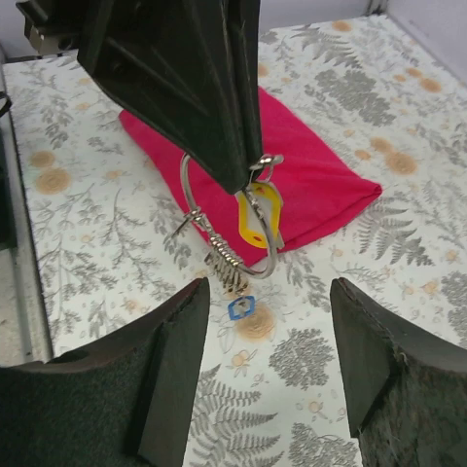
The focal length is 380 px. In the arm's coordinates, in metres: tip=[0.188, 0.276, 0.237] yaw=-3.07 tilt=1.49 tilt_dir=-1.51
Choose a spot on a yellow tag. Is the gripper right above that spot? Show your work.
Yellow tag: at (266, 194)
Spot straight below the gripper: (245, 407)
Gap right in the picture ~ -0.002 m
Gap up in the picture ~ 0.051 m
Picture right, in the arm's axes = (cos(yaw), sin(yaw)) = (cos(-3.07), sin(-3.07)) = (-0.997, -0.072)
Picture up, in the arm's axes = (-sin(yaw), cos(yaw)) = (0.072, -0.997)
Move = gap right * picture right + gap up * picture up = -0.002 * (-0.997, -0.072) + 0.051 * (0.072, -0.997) = (0.006, -0.051) m
Target = tip + move = (0.188, 0.276) + (0.006, -0.051) = (0.194, 0.225) m
Length of the move = sqrt(0.006**2 + (-0.051)**2) = 0.051 m
Lined up (within 0.02 m)? 0.051 >= 0.02, so no
